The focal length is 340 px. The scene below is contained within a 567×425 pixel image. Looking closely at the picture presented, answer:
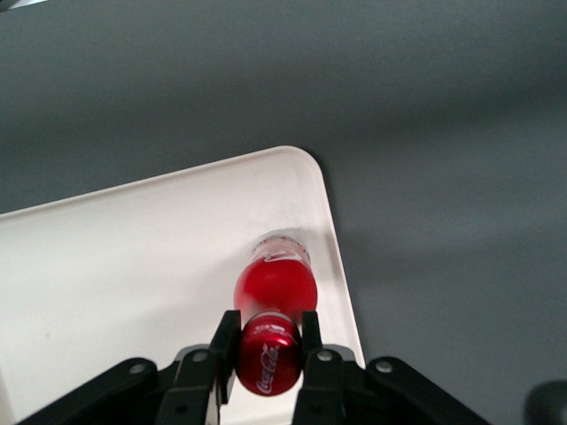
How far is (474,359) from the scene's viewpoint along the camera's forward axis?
331 millimetres

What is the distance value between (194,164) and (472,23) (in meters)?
0.28

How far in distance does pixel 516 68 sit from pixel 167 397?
0.37m

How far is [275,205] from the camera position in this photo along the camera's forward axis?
0.32 meters

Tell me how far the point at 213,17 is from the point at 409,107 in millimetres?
198

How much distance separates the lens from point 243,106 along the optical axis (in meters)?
0.32

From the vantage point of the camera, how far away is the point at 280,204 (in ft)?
1.05

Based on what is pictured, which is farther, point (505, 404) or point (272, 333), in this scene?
point (505, 404)

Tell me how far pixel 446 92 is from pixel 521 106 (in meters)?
0.07

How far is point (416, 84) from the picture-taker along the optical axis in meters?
0.31

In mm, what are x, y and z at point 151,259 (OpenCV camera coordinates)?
(-132, 46, 329)

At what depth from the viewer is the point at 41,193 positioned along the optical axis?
0.33m

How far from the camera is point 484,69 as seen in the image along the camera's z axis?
30.8 centimetres

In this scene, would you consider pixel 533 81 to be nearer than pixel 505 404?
Yes

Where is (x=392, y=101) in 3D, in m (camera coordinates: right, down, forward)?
(0.096, -0.102, 0.312)

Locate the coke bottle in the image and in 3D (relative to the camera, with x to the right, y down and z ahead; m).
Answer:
(275, 288), at (-0.007, 0.039, 0.175)

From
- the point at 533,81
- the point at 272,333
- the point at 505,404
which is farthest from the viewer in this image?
the point at 505,404

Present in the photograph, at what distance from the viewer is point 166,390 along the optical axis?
9.6 cm
